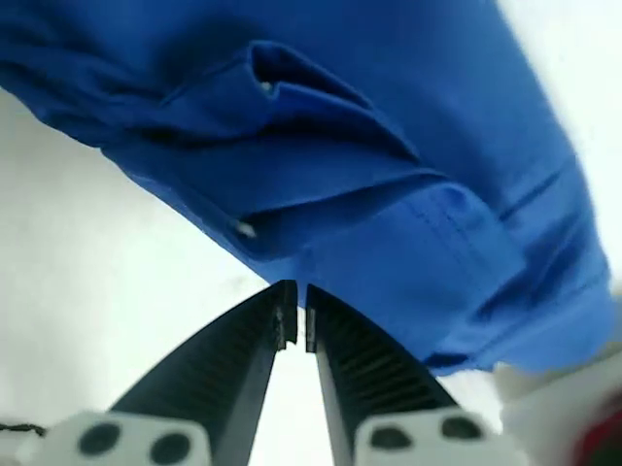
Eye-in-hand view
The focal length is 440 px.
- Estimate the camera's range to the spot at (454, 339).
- 16.7 centimeters, roughly.
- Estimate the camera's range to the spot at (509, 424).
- 18.5 centimeters, roughly.
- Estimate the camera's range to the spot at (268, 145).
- 13.7 centimeters, roughly.
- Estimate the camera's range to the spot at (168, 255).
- 17.6 centimeters, roughly.
